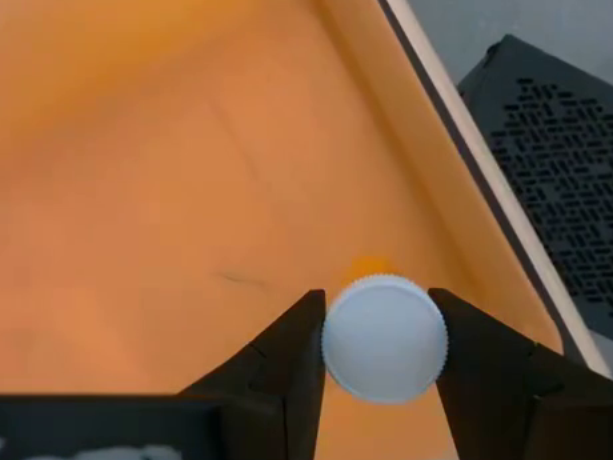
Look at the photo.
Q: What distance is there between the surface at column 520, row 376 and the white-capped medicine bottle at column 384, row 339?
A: 2.9 cm
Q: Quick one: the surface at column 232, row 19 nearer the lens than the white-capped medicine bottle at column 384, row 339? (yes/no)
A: No
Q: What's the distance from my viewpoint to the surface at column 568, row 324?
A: 12.8 cm
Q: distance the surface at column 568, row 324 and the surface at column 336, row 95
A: 12.6 cm
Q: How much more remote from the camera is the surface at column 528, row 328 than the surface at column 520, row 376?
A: 8.1 cm
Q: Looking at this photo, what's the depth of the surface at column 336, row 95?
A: 18.7 cm
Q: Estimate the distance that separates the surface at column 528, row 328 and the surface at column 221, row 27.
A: 17.1 cm
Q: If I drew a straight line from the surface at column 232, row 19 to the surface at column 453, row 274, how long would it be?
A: 14.5 cm
